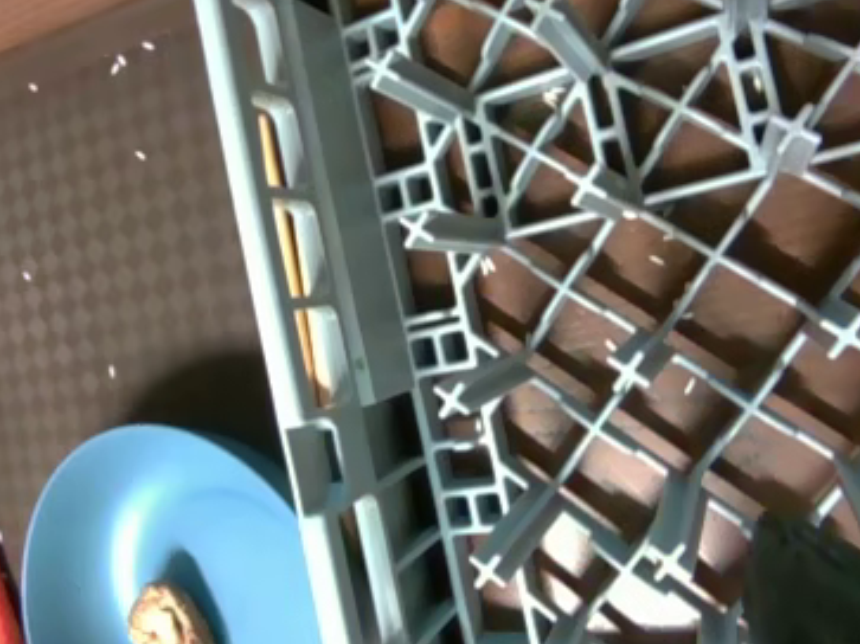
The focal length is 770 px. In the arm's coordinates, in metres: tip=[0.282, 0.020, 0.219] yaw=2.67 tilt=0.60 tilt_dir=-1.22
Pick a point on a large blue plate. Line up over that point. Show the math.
Large blue plate: pixel (162, 507)
Spot straight below the gripper: (612, 376)
Gap right in the picture ≈ -0.222 m
Gap up in the picture ≈ -0.084 m
Picture right, in the arm's axes = (cos(yaw), sin(yaw)) = (cos(2.67), sin(2.67)) = (-0.891, 0.454)
Picture up, in the arm's axes = (-sin(yaw), cos(yaw)) = (-0.454, -0.891)
Move = gap right × picture right + gap up × picture up = -0.222 × (-0.891, 0.454) + (-0.084) × (-0.454, -0.891) = (0.236, -0.026) m
New position = tip + move = (0.282, 0.020) + (0.236, -0.026) = (0.518, -0.006) m
Length of the move = √(0.236² + (-0.026)²) = 0.237 m
Lined up to begin with (within 0.02 m)? 0.237 ≥ 0.02, so no
